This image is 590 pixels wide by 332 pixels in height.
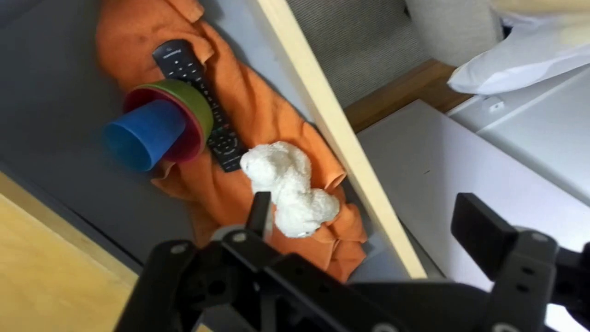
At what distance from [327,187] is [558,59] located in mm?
480

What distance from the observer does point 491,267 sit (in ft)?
0.428

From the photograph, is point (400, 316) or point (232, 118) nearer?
point (400, 316)

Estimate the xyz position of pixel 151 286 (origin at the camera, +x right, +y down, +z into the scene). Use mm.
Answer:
(-39, 32, 90)

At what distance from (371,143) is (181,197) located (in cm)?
75.1

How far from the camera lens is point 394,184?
0.981 m

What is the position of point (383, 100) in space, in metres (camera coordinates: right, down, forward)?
(0.300, -0.234, 1.190)

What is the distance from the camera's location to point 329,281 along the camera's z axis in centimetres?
8.7

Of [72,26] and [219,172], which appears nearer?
[72,26]

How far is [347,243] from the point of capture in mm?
696

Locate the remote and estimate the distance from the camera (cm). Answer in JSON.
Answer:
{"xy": [184, 67], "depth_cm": 46.6}

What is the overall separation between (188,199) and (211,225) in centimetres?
8.8

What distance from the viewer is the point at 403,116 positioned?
1193mm

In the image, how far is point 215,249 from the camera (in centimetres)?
11.4

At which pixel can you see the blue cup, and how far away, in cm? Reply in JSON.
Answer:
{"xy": [152, 129], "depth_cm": 42.2}

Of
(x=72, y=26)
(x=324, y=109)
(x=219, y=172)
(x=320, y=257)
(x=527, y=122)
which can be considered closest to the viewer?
(x=324, y=109)

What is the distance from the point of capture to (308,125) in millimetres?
574

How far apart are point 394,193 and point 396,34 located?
0.527 m

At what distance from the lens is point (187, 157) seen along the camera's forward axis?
0.477m
